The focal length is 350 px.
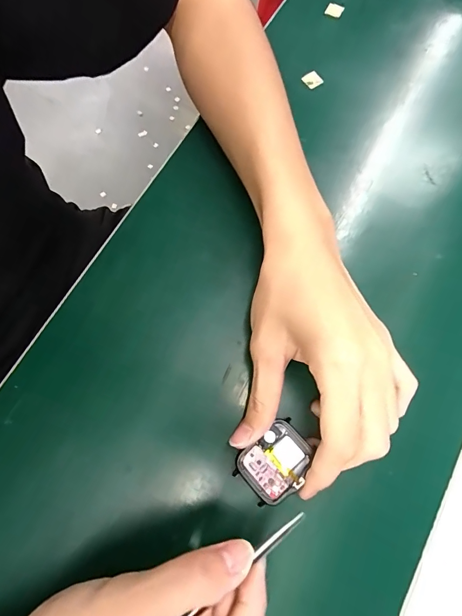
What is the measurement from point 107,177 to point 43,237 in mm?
824

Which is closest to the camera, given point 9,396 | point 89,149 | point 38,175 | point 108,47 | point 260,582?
point 260,582

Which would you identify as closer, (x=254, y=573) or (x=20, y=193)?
(x=254, y=573)

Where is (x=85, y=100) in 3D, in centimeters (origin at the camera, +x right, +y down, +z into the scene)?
(-50.8, -72.3, 122.0)

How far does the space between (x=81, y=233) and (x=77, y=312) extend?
21.8 centimetres

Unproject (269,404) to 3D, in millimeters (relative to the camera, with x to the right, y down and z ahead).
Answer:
(23, 60, 212)

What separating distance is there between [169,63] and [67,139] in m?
0.48

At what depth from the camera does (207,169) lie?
0.30 meters

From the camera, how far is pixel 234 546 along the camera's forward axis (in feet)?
0.57

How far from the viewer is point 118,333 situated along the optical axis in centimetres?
29.5

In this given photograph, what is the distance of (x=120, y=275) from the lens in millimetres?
284

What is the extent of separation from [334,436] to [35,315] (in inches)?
16.98

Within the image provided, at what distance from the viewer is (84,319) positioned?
290 mm

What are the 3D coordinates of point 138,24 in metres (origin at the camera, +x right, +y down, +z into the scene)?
(-0.075, -0.229, 0.285)

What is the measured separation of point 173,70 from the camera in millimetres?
1281

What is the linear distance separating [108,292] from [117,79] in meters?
1.39

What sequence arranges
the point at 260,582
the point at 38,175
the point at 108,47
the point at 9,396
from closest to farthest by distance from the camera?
the point at 260,582 < the point at 9,396 < the point at 108,47 < the point at 38,175

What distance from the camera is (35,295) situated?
468mm

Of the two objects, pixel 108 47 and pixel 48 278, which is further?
pixel 48 278

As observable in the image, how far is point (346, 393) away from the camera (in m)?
0.18

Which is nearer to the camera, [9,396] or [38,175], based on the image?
[9,396]

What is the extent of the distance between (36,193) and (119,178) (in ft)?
2.67

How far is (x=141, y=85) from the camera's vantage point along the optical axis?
1.33 metres
